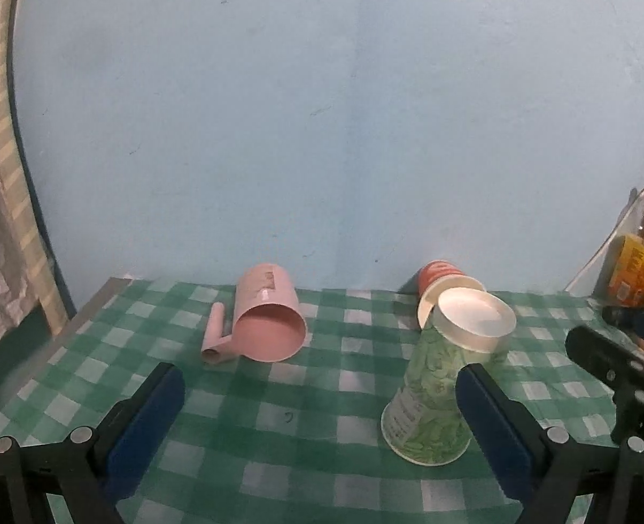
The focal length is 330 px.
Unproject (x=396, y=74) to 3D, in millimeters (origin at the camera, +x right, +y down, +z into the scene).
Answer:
(91, -227, 347)

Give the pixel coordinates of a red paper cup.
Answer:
(439, 283)

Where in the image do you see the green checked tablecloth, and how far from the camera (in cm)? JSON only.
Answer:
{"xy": [300, 449], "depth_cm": 23.6}

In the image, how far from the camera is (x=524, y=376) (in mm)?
319

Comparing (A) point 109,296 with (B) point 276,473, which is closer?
(B) point 276,473

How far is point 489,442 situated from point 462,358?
118 mm

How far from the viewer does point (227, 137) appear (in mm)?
379

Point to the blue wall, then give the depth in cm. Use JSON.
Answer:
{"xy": [321, 96], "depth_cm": 36.0}

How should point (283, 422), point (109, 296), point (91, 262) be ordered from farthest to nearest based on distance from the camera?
1. point (91, 262)
2. point (109, 296)
3. point (283, 422)

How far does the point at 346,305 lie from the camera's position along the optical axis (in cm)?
43.7

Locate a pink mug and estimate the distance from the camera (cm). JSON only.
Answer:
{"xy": [268, 323], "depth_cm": 35.9}

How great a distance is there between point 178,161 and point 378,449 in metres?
0.400

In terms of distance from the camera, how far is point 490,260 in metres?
0.463

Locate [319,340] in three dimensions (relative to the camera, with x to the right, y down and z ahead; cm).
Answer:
(-0.2, 8.9, 36.9)

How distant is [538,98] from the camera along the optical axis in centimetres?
34.7

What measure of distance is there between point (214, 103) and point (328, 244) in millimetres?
239

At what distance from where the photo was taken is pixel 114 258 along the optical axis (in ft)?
1.461

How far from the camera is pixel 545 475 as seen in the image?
49 millimetres

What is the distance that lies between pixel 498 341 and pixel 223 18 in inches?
17.14

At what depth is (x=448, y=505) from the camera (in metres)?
0.188

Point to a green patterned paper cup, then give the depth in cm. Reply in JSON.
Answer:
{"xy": [433, 390], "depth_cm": 20.2}

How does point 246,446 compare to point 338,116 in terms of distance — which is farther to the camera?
point 338,116
